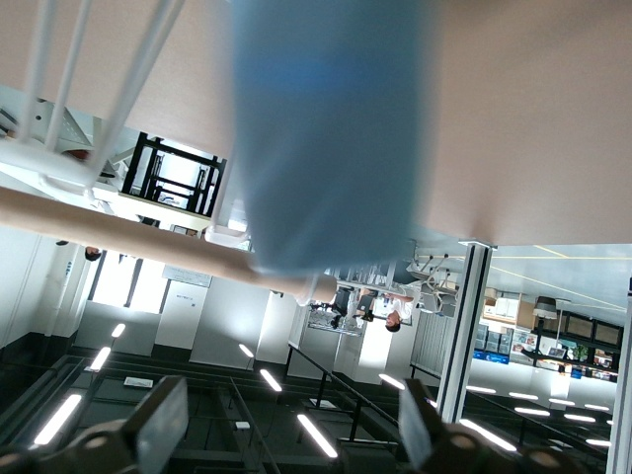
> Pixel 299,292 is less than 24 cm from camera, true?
Yep
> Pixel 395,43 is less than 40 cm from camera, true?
Yep
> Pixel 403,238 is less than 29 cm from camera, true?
Yep
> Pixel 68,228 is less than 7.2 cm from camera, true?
Nope
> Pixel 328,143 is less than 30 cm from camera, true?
Yep
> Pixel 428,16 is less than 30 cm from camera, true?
Yep
